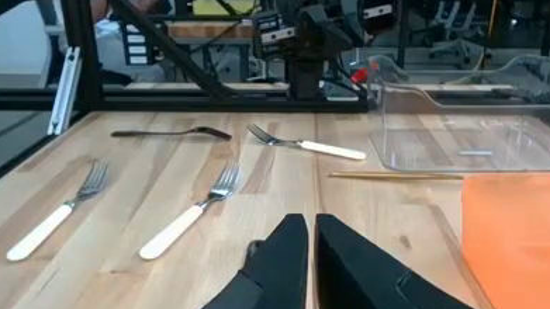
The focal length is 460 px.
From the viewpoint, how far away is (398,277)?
74 mm

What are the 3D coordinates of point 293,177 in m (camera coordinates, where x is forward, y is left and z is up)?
(0.524, -0.021, -0.027)

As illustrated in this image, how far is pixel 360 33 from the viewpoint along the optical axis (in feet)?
1.802

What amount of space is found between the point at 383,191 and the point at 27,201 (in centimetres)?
38.0

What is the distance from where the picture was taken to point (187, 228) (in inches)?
17.02

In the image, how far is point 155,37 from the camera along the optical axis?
0.758 metres

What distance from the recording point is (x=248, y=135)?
65.1 centimetres

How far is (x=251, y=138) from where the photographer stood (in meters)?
0.645

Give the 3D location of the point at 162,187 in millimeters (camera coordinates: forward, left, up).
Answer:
(508, 125, -37)

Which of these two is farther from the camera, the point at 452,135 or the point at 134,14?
the point at 134,14

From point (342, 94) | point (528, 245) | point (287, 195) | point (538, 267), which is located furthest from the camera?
point (342, 94)

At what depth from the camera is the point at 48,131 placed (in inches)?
26.97

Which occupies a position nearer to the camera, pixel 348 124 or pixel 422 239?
pixel 422 239

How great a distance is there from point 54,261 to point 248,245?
0.166 m

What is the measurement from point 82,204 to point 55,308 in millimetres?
160

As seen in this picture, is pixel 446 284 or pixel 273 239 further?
pixel 446 284

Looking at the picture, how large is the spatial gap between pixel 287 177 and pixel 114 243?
0.665 ft

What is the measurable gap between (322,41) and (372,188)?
189 millimetres

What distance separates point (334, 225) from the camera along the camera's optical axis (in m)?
0.099

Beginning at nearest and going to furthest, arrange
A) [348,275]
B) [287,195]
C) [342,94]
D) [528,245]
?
1. [348,275]
2. [528,245]
3. [287,195]
4. [342,94]

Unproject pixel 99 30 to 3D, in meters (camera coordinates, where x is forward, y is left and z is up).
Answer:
(0.845, 0.325, 0.230)

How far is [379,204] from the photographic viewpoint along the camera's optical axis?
466mm

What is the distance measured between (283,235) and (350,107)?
0.685 m
